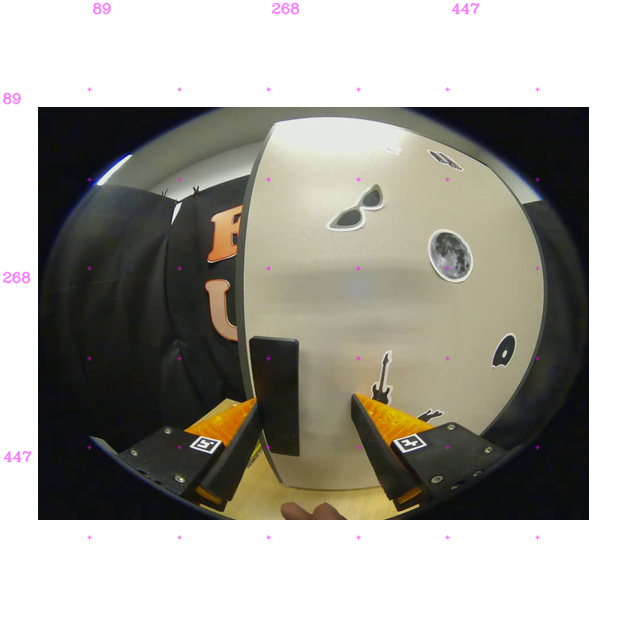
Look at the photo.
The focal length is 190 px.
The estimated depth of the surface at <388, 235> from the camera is 11.5 cm.
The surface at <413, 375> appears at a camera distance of 12.7 cm.
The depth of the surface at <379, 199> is 11.1 cm.
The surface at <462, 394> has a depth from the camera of 12.2 cm.
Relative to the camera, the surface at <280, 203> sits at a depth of 12.2 cm.
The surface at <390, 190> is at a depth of 10.7 cm.
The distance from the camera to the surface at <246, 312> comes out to 13.8 cm.
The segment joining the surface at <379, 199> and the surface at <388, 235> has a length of 3.6 cm.
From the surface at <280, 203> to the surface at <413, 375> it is 18.7 cm.
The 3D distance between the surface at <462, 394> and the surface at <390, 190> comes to 21.7 cm.
